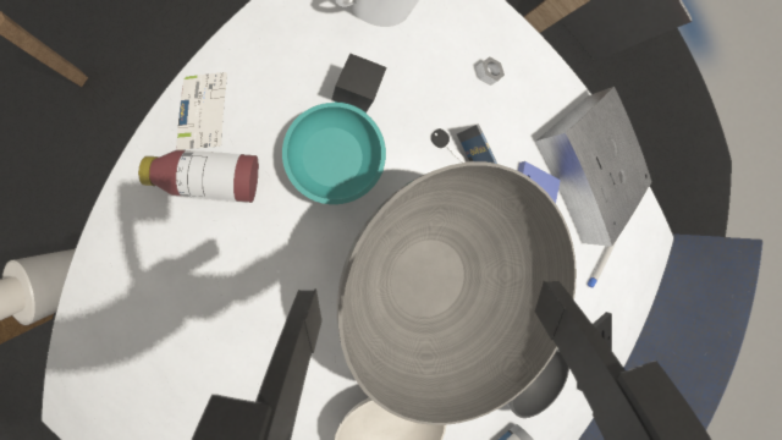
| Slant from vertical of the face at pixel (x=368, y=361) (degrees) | 23 |
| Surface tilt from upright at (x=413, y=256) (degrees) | 90 |
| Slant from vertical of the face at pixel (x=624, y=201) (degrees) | 90 |
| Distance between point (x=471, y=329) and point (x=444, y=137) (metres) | 0.225 |
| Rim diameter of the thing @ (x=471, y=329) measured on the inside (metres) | 0.224 |
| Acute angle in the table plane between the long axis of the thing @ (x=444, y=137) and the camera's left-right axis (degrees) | 40 |
